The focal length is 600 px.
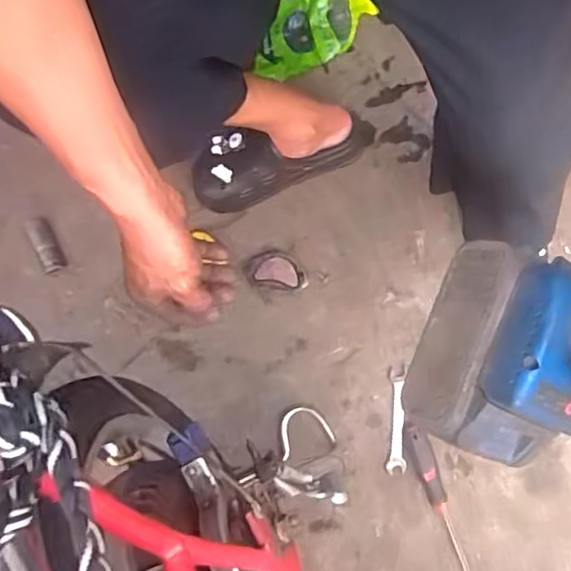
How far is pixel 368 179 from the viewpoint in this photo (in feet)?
2.970

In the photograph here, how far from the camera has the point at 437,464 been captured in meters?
0.799

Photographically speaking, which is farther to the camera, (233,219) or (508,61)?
(233,219)

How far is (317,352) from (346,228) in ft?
0.621

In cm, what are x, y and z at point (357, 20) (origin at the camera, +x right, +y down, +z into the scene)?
(11.6, -40.7, 92.1)

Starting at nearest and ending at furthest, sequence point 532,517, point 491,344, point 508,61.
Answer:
point 491,344 → point 508,61 → point 532,517

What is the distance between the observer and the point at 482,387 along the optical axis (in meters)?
0.287

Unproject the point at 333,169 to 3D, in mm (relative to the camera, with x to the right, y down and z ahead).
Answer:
(78, -172, 908)

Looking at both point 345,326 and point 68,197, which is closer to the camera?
point 345,326

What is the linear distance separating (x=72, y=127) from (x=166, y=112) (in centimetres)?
17.8

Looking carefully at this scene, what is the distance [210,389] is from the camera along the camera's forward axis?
882mm

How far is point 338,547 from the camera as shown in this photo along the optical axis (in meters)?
0.810

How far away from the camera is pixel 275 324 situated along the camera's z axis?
0.880 metres

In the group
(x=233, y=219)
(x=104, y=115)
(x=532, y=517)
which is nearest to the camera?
(x=104, y=115)

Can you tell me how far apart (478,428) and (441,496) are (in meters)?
0.550

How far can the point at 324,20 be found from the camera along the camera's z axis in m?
0.921

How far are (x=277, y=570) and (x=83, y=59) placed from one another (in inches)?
15.84

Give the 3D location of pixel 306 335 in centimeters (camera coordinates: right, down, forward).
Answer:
(3.7, 7.0, 86.2)

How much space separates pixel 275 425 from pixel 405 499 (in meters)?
0.204

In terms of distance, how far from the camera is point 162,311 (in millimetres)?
553

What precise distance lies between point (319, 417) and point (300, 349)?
0.098 meters

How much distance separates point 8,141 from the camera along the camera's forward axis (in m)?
0.980

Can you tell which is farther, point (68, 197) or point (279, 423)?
point (68, 197)
